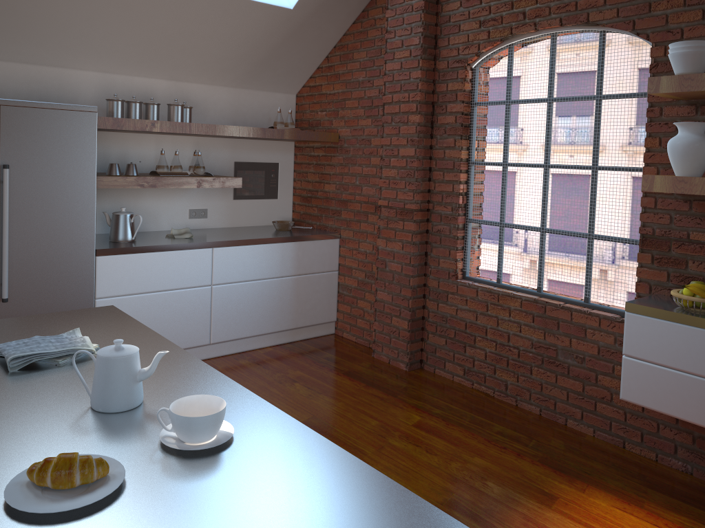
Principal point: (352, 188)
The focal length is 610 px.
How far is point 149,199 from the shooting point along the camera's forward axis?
15.7 feet

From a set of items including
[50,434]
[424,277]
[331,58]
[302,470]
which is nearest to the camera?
[302,470]

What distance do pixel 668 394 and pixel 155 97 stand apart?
13.0 ft

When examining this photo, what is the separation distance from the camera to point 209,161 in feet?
16.7

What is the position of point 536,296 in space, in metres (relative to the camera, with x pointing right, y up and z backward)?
(1.13, -0.67, -3.73)

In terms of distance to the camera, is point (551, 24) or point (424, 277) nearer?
point (551, 24)

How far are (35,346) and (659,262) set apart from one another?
9.33ft

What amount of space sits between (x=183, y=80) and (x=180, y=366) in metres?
3.56

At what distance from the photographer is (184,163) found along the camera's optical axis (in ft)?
16.2

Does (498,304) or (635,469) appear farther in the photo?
(498,304)

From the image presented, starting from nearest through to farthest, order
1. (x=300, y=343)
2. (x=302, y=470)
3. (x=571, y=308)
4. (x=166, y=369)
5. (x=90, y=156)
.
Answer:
(x=302, y=470)
(x=166, y=369)
(x=571, y=308)
(x=90, y=156)
(x=300, y=343)

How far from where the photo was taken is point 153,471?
45.0 inches

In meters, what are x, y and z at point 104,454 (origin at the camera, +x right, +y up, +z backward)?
(-0.49, -0.53, -1.20)

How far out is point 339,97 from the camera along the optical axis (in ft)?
16.8

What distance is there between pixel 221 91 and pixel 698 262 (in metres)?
3.72

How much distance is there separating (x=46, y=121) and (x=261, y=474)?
10.2 feet

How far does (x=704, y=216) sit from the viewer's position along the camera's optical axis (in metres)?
2.96

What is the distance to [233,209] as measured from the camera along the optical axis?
5.25 metres

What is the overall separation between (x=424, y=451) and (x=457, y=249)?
1.43m

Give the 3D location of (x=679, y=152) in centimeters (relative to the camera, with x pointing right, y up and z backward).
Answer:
(149, 16, -277)

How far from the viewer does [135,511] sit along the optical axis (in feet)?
3.32

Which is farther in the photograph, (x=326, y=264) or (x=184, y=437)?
(x=326, y=264)

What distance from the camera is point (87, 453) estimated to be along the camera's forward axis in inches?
47.3
